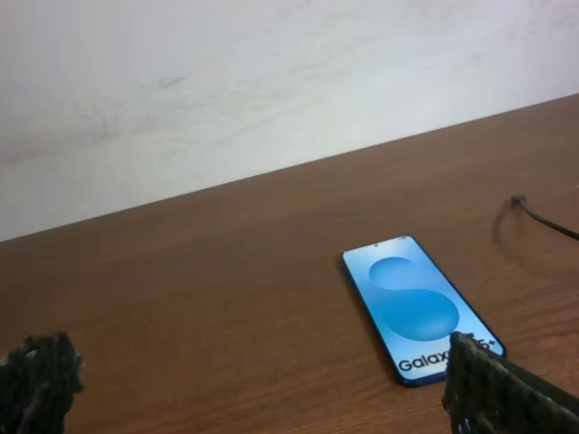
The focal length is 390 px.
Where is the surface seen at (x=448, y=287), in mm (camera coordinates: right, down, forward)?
(131, 58, 331)

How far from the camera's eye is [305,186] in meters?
0.561

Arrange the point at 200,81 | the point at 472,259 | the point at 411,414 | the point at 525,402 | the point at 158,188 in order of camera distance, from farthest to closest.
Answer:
the point at 158,188, the point at 200,81, the point at 472,259, the point at 411,414, the point at 525,402

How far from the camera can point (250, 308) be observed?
1.197 ft

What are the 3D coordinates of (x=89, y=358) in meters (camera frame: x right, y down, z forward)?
(-0.181, 0.129, 0.344)

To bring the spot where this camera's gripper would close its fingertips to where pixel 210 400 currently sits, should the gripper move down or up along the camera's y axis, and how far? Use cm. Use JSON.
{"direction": "down", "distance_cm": 10.2}

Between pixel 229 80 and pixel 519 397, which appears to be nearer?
pixel 519 397

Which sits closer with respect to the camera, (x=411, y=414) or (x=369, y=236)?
(x=411, y=414)

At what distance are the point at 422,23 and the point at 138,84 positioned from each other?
410 millimetres

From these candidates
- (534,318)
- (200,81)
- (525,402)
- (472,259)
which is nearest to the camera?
(525,402)

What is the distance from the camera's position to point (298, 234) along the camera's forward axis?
0.458 metres

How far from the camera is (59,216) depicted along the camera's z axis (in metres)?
0.597

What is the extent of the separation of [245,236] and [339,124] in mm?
254

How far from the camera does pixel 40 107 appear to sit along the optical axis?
0.519 metres

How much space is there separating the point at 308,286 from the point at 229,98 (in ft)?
1.049

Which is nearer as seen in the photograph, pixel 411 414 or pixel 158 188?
pixel 411 414

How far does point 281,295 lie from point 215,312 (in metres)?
0.065

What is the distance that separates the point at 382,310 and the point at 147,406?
19.8 centimetres

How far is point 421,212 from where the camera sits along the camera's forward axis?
1.473ft

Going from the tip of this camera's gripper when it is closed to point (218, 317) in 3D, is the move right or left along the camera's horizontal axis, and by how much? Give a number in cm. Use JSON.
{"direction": "left", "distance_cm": 6.0}

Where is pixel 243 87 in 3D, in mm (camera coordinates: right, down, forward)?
(-67, -186, 559)

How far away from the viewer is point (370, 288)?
0.347m

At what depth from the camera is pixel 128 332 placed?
365mm

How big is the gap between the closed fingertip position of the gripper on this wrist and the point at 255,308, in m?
0.274

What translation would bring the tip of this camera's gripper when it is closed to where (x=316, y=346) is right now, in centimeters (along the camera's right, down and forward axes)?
(2.7, 6.9, 21.7)

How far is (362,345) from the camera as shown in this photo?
306mm

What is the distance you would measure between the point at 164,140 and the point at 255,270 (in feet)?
0.911
